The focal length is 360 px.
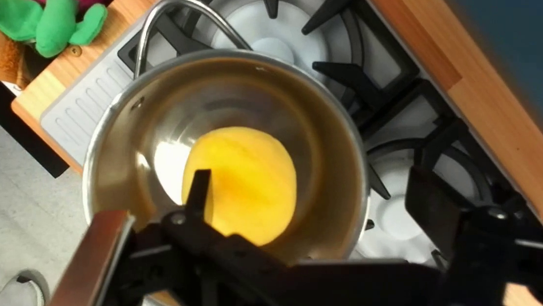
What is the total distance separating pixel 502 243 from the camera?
0.322 ft

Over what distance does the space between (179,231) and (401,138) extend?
0.186 m

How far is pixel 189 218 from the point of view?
0.113m

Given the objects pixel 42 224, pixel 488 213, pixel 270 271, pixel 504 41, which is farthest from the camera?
pixel 42 224

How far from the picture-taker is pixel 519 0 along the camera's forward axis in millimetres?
197

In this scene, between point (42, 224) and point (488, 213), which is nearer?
point (488, 213)

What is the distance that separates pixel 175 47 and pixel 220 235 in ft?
0.504

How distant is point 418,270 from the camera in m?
0.096

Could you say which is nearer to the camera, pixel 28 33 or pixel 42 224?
pixel 28 33

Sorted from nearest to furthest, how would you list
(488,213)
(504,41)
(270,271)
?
(270,271), (488,213), (504,41)

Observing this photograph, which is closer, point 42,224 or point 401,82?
point 401,82

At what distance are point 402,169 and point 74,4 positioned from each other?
257mm

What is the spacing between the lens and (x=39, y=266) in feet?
3.136

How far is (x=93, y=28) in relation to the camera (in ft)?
0.749

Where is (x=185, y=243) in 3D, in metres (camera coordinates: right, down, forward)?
(-0.024, 0.025, 0.100)

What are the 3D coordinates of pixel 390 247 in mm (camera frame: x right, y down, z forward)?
(86, 69, 266)

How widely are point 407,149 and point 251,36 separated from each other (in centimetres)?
12.8

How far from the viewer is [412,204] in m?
0.161

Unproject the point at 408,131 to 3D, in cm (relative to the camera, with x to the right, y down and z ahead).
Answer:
(9.3, -1.4, 24.8)

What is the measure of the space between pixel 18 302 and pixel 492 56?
1095mm

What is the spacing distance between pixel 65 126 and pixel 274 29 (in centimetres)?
15.7

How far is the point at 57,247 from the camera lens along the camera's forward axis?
94.8cm

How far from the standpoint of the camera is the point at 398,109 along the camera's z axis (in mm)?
235
